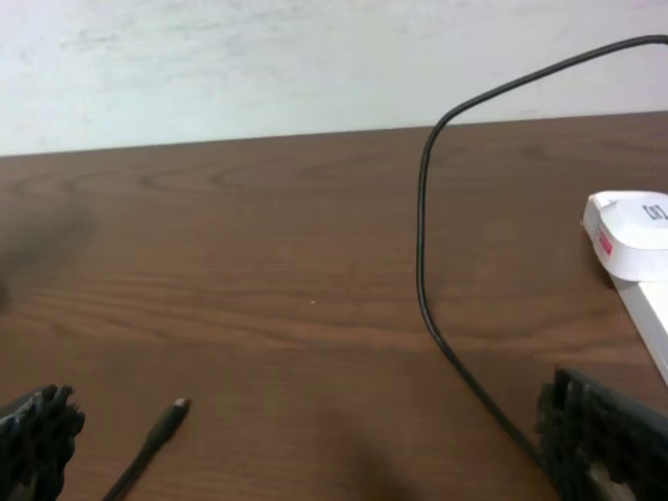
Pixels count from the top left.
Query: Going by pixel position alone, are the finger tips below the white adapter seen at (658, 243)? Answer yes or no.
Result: Yes.
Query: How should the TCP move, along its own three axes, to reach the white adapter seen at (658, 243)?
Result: Move the gripper 7.9 in to the right, 1.4 in down and 6.7 in forward.
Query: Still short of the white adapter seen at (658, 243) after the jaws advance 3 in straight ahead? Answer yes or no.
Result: yes
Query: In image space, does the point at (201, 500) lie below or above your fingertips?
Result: In the image, the point at (201, 500) is below the fingertips.
